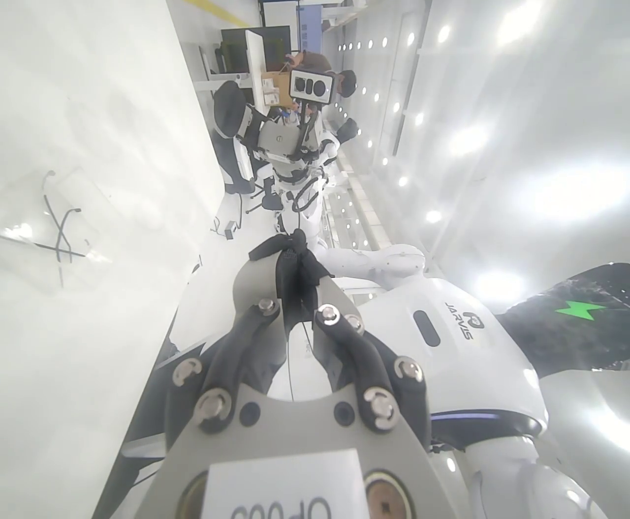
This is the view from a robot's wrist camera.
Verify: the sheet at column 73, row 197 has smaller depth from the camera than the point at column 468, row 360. Yes
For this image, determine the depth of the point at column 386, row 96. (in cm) 522.9 cm
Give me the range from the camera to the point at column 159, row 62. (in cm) 43.2 cm
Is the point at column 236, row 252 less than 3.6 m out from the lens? Yes
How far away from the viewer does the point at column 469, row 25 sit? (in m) 3.541 m
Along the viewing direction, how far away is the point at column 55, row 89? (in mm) 243 mm
